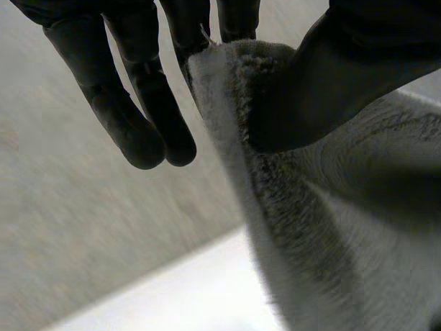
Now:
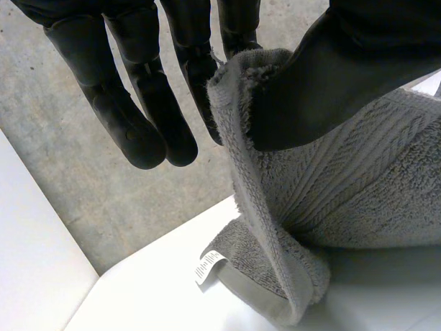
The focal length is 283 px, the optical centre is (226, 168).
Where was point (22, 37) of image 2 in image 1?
out of view
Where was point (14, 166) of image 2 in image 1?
out of view
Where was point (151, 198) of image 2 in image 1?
[12, 300]
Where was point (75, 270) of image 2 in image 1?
out of view
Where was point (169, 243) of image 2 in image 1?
out of view
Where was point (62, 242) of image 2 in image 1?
out of view
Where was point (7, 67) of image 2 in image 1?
out of view
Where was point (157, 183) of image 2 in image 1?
[23, 281]
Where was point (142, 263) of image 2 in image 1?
out of view
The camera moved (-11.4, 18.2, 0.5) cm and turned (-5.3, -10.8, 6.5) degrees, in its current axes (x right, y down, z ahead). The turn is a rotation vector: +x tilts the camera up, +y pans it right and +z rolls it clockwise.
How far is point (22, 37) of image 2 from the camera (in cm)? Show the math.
In image 1: out of view, so can't triangulate
Estimated depth ≈ 59.8 cm
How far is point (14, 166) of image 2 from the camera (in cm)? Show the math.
In image 1: out of view, so can't triangulate
Estimated depth ≈ 58.7 cm
